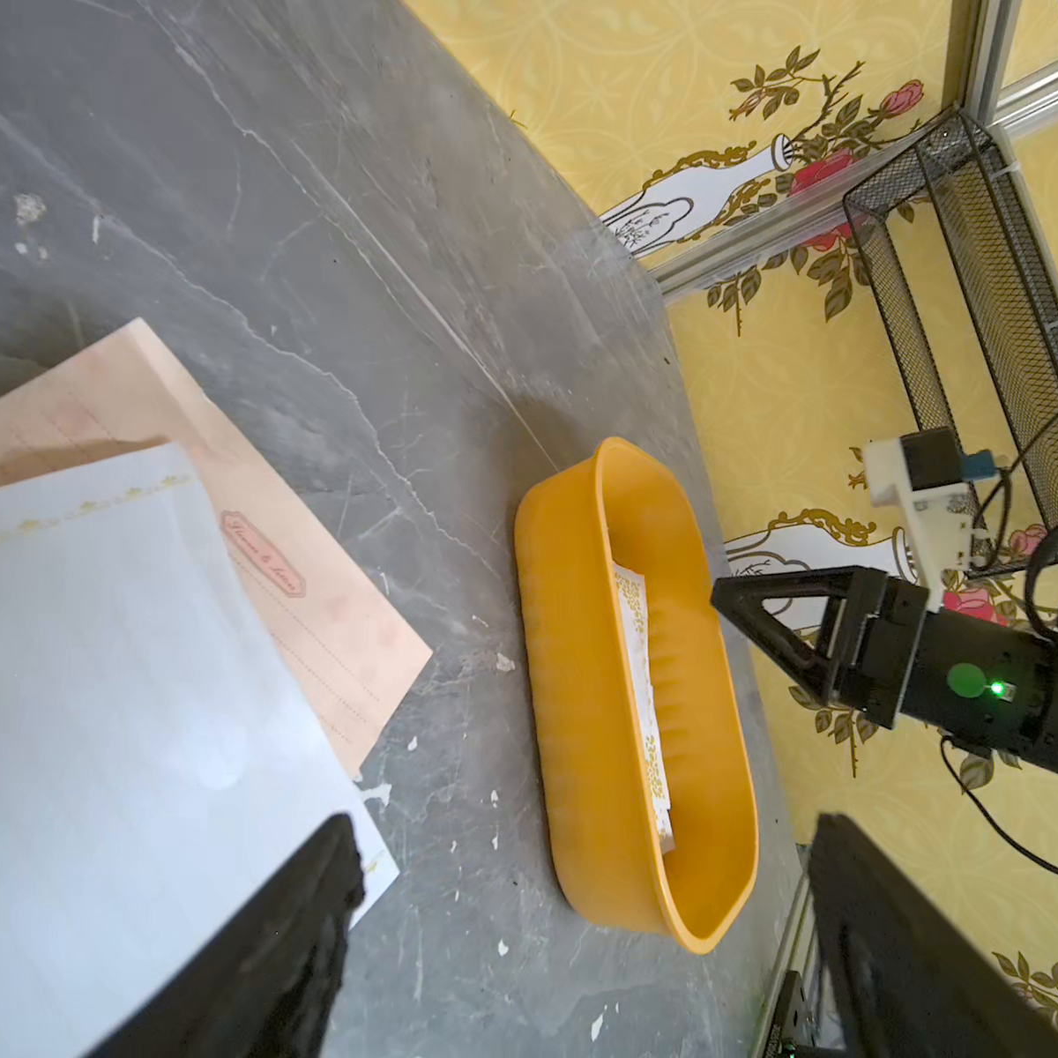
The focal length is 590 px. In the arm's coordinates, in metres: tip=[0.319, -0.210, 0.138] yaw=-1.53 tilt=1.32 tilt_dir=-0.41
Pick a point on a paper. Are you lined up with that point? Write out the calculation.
Paper: at (118, 398)
Spot straight below the gripper: (174, 877)
Offset right in the picture ≈ -0.056 m
Offset up in the picture ≈ 0.100 m
Picture right, in the arm's axes = (cos(yaw), sin(yaw)) = (cos(-1.53), sin(-1.53)) = (0.041, -0.999)
Picture up, in the arm's axes = (-sin(yaw), cos(yaw)) = (0.999, 0.041)
Move = offset right * picture right + offset up * picture up = -0.056 * (0.041, -0.999) + 0.100 * (0.999, 0.041) = (0.098, 0.060) m
Goal = tip + move = (0.319, -0.210) + (0.098, 0.060) = (0.417, -0.150) m
Length of the move = sqrt(0.098^2 + 0.060^2) = 0.115 m
Lined up (within 0.02 m)? 0.115 >= 0.02, so no
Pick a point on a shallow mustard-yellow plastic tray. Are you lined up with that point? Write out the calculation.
Shallow mustard-yellow plastic tray: at (629, 501)
Spot straight below the gripper: (174, 877)
Offset right in the picture ≈ 0.202 m
Offset up in the picture ≈ 0.211 m
Picture right, in the arm's axes = (cos(yaw), sin(yaw)) = (cos(-1.53), sin(-1.53)) = (0.041, -0.999)
Picture up, in the arm's axes = (-sin(yaw), cos(yaw)) = (0.999, 0.041)
Move = offset right * picture right + offset up * picture up = 0.202 * (0.041, -0.999) + 0.211 * (0.999, 0.041) = (0.219, -0.193) m
Goal = tip + move = (0.319, -0.210) + (0.219, -0.193) = (0.538, -0.403) m
Length of the move = sqrt(0.219^2 + (-0.193)^2) = 0.292 m
Lined up (within 0.02 m)? 0.292 >= 0.02, so no
